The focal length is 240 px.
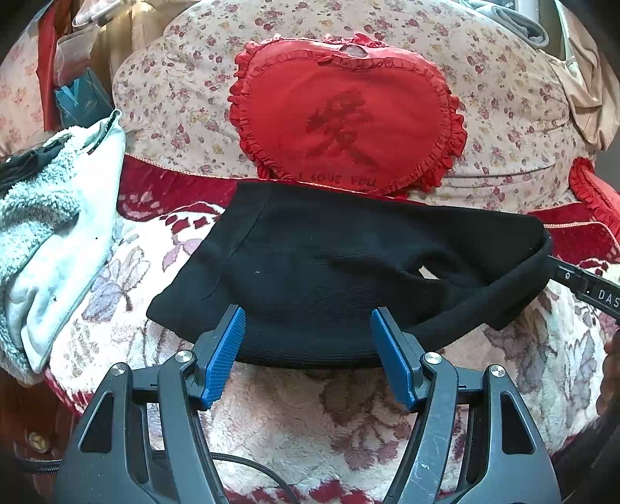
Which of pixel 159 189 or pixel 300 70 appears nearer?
pixel 300 70

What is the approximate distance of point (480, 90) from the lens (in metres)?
0.351

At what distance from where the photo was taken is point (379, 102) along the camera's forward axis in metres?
0.295

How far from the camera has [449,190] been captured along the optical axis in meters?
0.432

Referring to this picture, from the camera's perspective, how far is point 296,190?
0.329 metres

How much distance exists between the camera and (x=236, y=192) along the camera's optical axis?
0.329 m

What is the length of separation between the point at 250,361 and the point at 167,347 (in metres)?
0.097

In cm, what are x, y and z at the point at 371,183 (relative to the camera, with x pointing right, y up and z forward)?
(11.0, 12.0, 38.5)

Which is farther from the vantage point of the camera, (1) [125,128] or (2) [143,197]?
(1) [125,128]

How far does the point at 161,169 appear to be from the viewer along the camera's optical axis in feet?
1.262

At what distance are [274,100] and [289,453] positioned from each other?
0.438 m

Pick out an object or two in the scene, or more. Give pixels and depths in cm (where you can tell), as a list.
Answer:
- pants (328, 271): 22.8 cm
- floral quilt (504, 96)

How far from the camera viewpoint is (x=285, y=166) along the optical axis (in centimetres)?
39.0

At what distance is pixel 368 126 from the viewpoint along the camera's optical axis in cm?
32.0

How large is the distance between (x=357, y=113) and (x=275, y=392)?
14.44 inches

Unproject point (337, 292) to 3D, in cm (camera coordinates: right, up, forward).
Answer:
(2.7, -3.4, 21.3)

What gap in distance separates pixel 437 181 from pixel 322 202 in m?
0.256

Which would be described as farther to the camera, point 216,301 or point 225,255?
point 225,255
